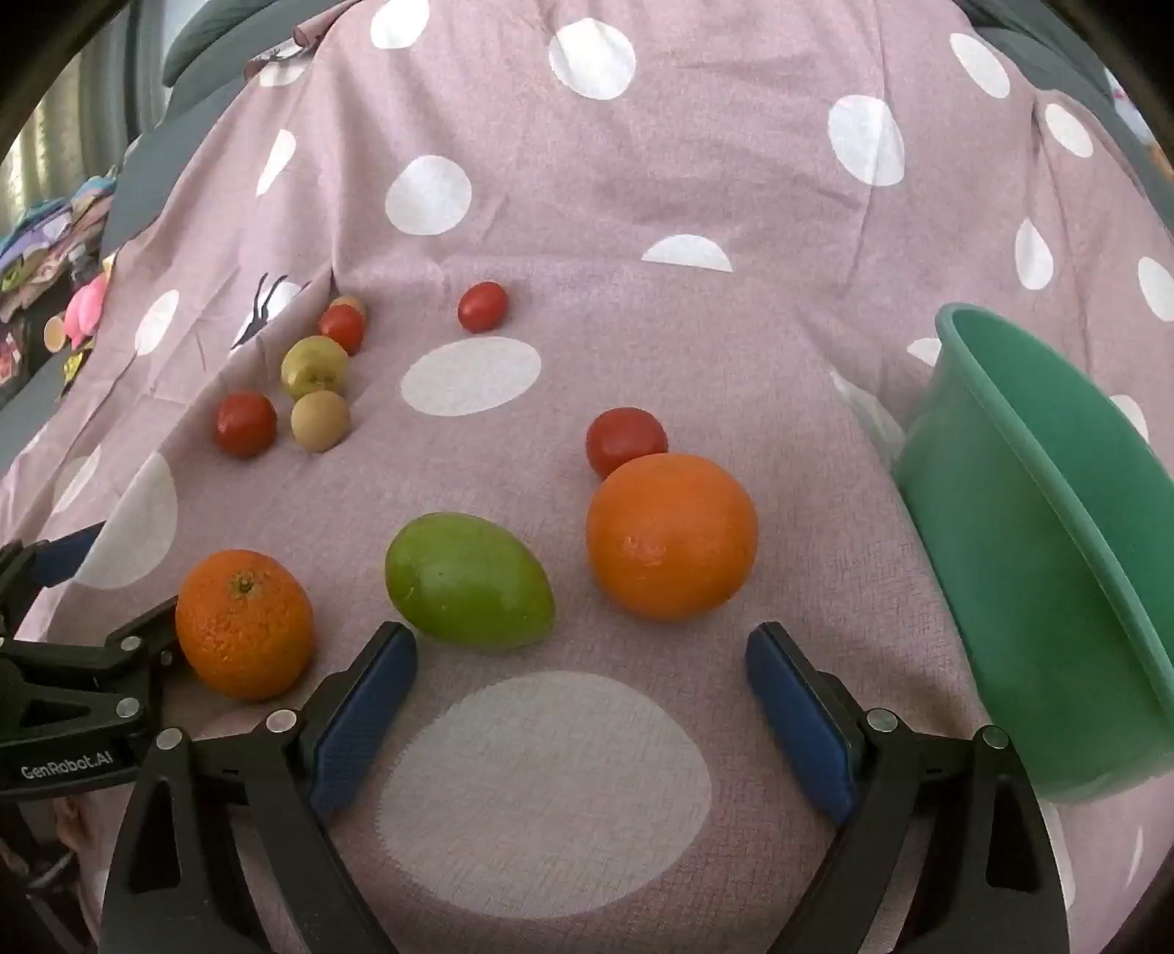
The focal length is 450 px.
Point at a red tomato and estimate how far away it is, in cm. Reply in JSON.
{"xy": [621, 435], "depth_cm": 14.9}
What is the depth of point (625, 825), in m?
0.077
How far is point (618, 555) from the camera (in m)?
0.106
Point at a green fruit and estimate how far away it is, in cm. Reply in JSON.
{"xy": [462, 577], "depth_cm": 10.0}
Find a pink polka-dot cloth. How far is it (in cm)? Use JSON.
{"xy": [727, 213], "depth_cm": 25.8}
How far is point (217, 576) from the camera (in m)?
0.090
